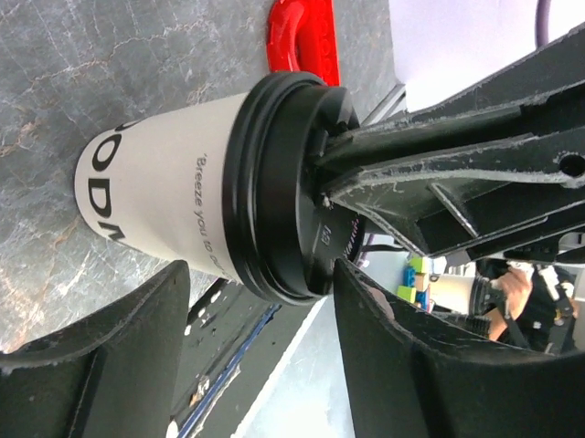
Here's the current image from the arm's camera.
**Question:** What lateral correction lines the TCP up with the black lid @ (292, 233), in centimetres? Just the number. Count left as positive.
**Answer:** -1.0

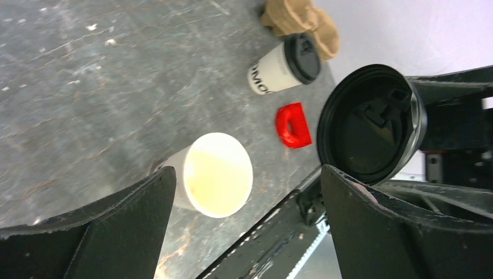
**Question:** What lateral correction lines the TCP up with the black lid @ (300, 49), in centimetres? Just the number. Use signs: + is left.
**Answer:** -8.5

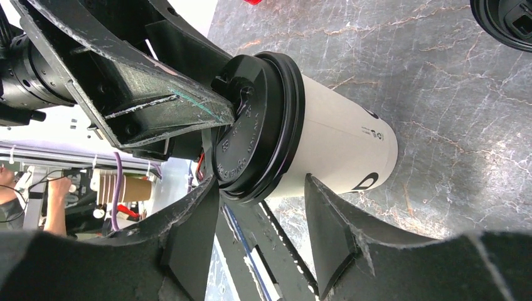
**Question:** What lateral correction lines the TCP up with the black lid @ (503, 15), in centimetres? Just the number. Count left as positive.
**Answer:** -13.2

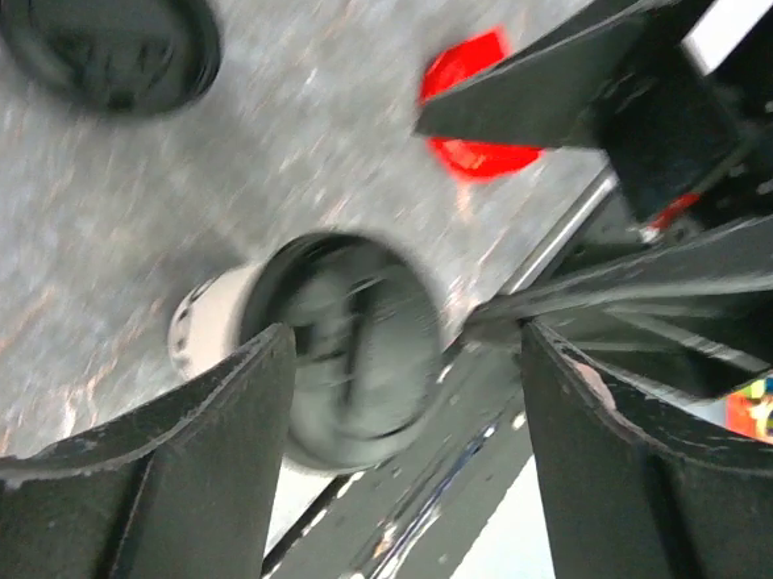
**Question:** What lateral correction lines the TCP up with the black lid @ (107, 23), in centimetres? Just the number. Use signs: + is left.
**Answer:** 13.5

